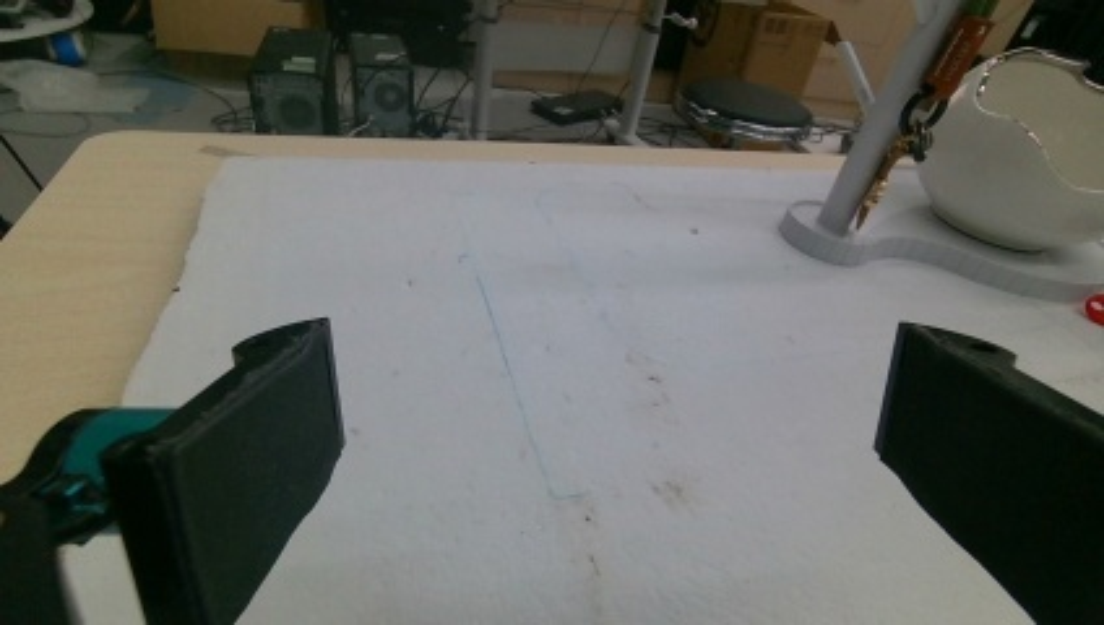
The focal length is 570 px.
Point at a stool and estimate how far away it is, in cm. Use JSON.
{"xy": [730, 108], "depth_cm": 125.1}
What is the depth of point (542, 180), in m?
0.38
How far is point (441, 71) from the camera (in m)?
2.57
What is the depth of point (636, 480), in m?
0.20
